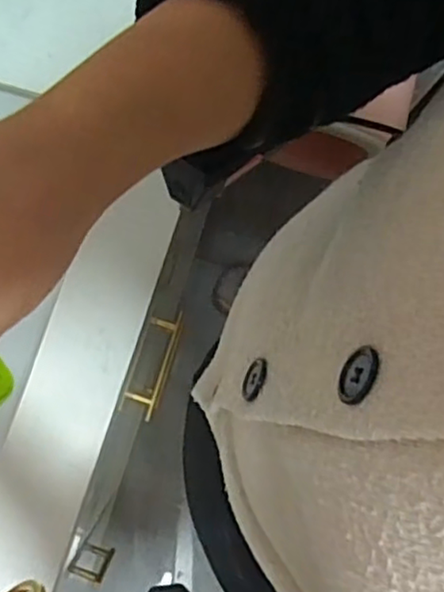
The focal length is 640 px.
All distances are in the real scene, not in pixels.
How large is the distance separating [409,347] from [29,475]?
1.397ft

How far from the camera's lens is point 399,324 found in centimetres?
22.0

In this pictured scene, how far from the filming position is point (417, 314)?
0.214m

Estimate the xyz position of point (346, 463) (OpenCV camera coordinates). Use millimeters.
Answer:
(41, 54, 230)

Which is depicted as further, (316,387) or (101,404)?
(101,404)

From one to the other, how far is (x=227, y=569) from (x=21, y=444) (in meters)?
0.196

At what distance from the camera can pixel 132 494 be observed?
139.5 centimetres

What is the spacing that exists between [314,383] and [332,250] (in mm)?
63

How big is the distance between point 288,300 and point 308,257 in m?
0.023

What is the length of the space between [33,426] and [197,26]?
435 millimetres

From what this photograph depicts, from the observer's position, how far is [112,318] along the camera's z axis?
0.565 m

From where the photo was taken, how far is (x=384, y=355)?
0.223 metres

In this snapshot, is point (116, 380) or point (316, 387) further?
point (116, 380)

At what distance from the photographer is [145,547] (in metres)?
1.370

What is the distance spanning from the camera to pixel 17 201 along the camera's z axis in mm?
163

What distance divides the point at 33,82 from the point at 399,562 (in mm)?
537

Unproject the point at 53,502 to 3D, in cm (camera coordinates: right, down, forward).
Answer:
(-14.0, 16.5, 54.6)

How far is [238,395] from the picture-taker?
0.326 meters

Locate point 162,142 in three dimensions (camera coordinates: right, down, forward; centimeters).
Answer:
(-2.0, -5.2, 20.9)

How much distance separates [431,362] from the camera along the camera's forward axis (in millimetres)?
204
